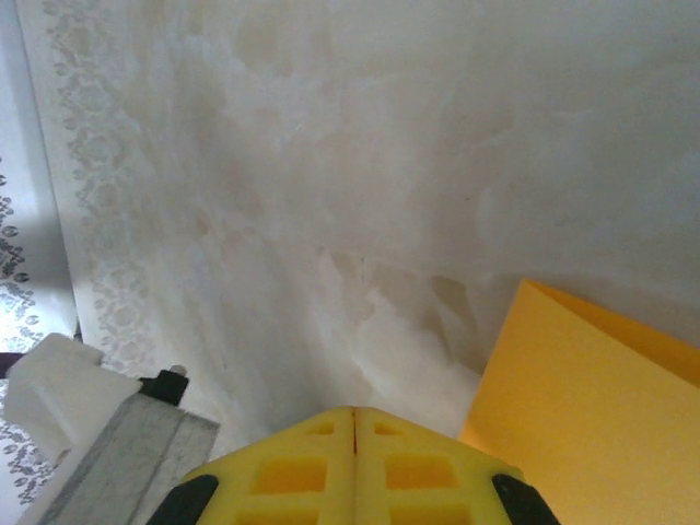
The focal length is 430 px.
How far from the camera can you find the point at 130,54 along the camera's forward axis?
21.5 centimetres

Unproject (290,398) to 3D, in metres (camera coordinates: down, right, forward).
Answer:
(0.052, -0.024, 0.169)

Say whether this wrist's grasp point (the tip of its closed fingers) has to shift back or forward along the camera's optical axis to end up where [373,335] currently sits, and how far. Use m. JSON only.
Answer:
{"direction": "forward", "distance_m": 0.031}

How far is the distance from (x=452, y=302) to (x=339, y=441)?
0.142 feet

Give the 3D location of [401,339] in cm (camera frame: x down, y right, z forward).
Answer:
(2.0, 1.4, 11.6)

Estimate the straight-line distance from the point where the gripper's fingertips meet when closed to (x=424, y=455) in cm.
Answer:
2.6

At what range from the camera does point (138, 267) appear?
284 mm

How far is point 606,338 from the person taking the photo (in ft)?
0.23

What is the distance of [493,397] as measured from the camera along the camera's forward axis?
9.7 centimetres

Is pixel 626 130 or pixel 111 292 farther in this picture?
pixel 111 292

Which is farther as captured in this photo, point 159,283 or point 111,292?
point 111,292

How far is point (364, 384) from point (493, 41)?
0.10 meters

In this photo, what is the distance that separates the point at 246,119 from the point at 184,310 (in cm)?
12.8

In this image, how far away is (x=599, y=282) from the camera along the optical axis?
0.08m

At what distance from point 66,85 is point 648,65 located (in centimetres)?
38.5

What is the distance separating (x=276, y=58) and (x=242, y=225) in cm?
6.4

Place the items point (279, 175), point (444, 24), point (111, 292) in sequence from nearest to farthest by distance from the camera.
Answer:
point (444, 24) → point (279, 175) → point (111, 292)

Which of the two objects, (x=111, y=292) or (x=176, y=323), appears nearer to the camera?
(x=176, y=323)

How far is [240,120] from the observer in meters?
0.15

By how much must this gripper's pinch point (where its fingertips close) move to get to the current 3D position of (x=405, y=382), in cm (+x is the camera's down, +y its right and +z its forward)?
(-0.4, 1.5, 2.6)

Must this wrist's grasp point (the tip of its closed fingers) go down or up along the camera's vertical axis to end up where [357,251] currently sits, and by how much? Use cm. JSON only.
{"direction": "up", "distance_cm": 4.0}

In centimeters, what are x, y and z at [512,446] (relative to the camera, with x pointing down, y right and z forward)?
(3.9, 3.5, 9.3)

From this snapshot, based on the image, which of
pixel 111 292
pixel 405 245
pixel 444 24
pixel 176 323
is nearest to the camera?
pixel 444 24

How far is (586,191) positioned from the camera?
0.07 m

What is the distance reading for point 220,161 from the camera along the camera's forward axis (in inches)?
6.64

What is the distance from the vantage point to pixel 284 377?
16.9cm
